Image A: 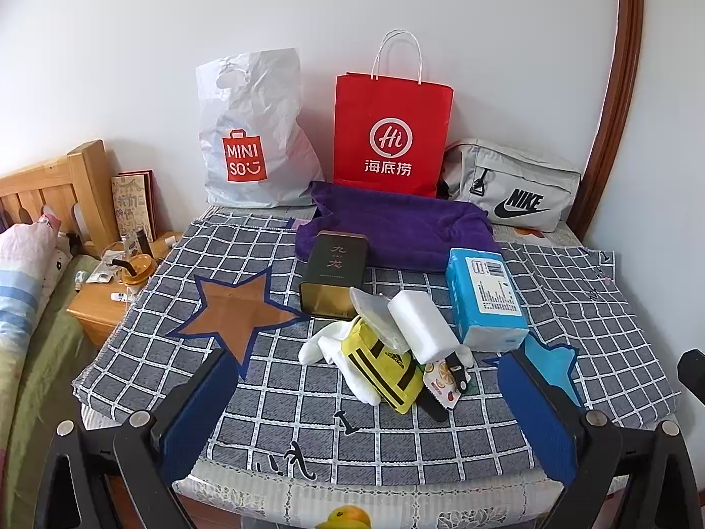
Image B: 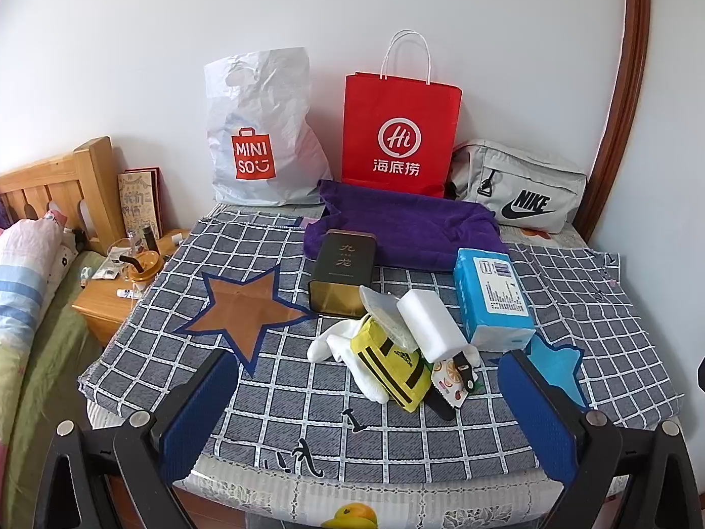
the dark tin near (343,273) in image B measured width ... 3 in
